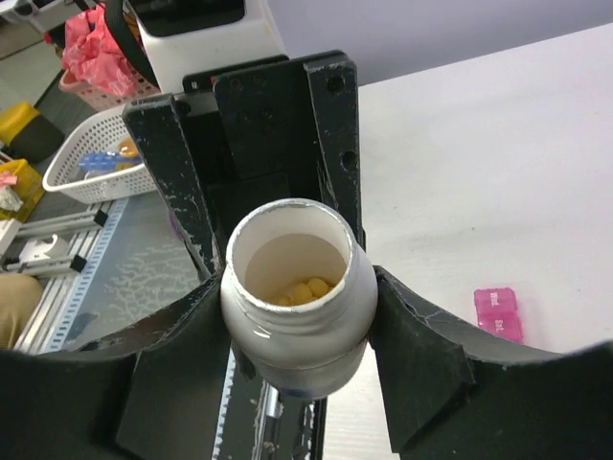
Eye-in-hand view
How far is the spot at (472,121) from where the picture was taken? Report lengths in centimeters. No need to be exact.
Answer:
56 centimeters
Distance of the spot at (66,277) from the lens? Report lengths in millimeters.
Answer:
720 millimeters
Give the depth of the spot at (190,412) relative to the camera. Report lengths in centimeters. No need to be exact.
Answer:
9 centimeters
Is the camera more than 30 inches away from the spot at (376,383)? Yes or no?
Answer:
no
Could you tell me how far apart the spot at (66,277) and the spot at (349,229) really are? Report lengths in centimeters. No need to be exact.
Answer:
78 centimeters
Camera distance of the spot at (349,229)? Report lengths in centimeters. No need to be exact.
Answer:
12 centimeters
